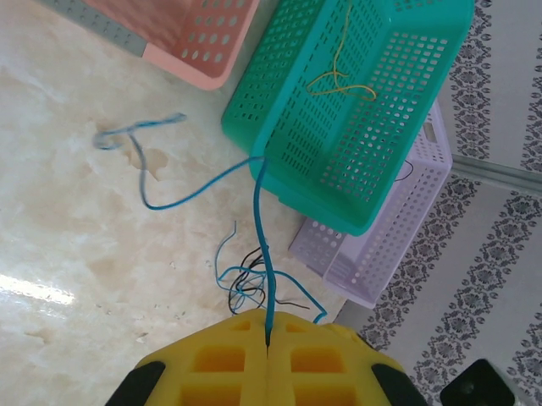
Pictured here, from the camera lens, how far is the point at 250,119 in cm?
30.5

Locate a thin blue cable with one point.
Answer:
(258, 220)

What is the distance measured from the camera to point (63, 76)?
0.820ft

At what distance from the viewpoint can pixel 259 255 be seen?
0.48 meters

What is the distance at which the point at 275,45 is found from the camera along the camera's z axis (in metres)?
0.32

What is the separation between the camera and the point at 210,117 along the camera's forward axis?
0.35 meters

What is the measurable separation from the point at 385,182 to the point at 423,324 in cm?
43.8

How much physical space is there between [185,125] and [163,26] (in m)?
0.09

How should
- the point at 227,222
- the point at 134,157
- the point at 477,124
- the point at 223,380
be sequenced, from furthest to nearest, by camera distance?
1. the point at 477,124
2. the point at 227,222
3. the point at 134,157
4. the point at 223,380

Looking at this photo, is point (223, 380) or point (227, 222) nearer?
point (223, 380)

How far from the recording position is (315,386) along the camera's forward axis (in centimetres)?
5.9

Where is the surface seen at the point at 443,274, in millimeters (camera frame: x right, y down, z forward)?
(405, 156, 753)

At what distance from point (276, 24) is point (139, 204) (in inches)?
9.00

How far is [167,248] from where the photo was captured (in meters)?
0.37

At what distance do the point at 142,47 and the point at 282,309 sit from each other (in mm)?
484

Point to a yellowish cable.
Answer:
(334, 73)

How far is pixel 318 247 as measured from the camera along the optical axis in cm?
49.5

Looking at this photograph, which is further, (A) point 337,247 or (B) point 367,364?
(A) point 337,247

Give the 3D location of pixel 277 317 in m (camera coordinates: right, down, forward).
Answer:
(0.003, 0.028, 0.085)
